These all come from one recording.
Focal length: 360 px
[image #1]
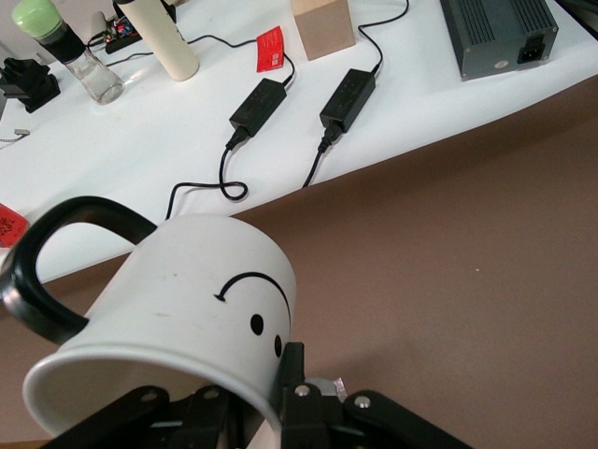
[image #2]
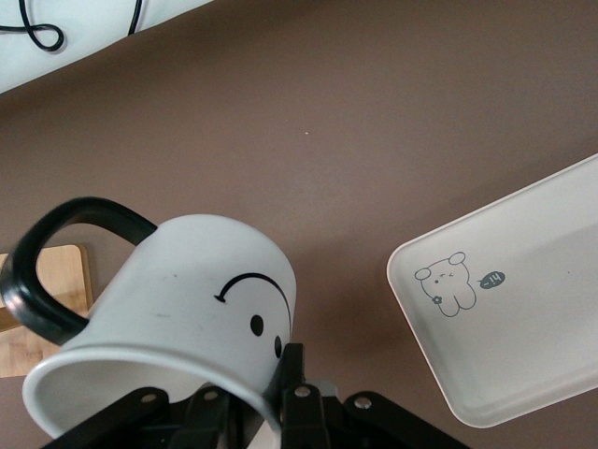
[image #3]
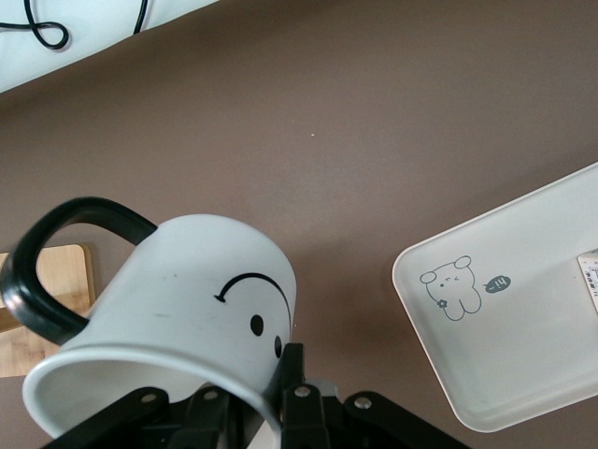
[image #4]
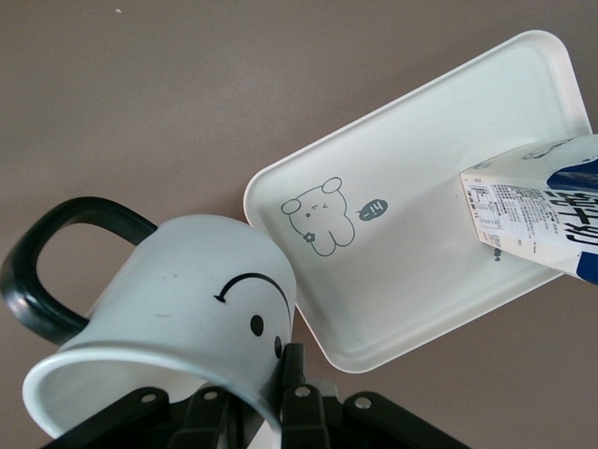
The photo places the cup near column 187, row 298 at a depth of 129 mm.
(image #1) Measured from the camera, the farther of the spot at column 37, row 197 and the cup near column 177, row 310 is the spot at column 37, row 197.
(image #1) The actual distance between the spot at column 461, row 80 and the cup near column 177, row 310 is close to 592 mm.
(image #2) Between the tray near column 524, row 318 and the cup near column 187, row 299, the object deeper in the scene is the tray.
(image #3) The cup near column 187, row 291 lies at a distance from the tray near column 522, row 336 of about 396 mm.
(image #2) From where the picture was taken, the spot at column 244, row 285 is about 149 mm away.
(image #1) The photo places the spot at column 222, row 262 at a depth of 147 mm.
